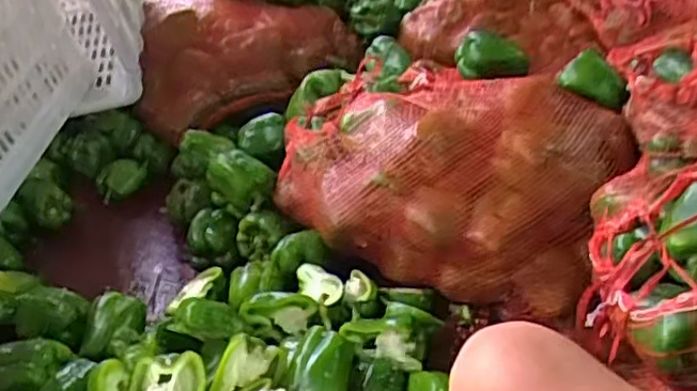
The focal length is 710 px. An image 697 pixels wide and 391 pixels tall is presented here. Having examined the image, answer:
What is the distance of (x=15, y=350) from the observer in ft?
2.493

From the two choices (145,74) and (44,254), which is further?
(145,74)

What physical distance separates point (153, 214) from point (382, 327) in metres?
0.481

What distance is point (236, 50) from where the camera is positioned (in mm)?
1287

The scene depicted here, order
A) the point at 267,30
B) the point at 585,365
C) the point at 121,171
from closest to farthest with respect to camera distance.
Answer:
the point at 585,365, the point at 121,171, the point at 267,30

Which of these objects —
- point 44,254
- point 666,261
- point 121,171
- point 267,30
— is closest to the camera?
point 666,261

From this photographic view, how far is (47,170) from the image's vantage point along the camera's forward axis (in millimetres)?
1117

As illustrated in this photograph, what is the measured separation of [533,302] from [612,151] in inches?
8.55

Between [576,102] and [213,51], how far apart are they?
24.93 inches

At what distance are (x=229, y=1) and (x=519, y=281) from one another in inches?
31.92

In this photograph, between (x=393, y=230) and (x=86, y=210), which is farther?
(x=86, y=210)

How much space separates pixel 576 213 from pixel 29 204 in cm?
78.4

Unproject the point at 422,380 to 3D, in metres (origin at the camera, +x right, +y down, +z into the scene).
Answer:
(0.076, 0.191, 0.732)

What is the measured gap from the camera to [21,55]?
1.022m

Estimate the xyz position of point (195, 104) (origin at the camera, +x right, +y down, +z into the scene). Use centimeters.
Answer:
(-25.8, -15.4, 119.6)

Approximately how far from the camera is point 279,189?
3.174 feet

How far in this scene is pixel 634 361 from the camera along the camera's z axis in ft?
2.785

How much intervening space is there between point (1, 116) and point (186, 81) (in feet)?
0.973

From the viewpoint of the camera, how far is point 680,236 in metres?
0.635

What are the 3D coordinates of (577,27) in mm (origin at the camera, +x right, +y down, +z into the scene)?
(474, -348, 1472)

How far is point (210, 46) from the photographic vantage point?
1257 millimetres

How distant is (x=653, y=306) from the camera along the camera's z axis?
2.021 ft

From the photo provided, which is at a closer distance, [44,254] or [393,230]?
[393,230]
